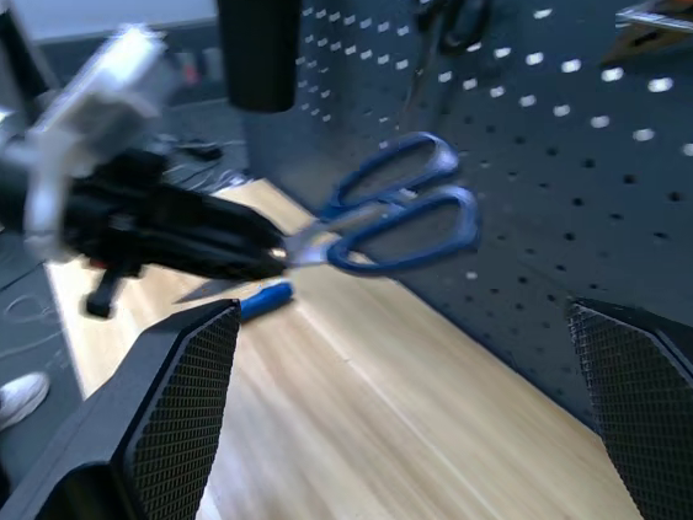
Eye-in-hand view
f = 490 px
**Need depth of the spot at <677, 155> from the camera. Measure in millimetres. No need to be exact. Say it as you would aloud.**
Two hundred twenty-three millimetres.

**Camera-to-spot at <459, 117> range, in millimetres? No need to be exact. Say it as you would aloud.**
Three hundred twenty-nine millimetres.

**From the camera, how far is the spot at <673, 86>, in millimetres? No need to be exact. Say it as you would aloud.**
Two hundred fourteen millimetres.

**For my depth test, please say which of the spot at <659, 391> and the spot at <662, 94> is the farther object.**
The spot at <662, 94>.

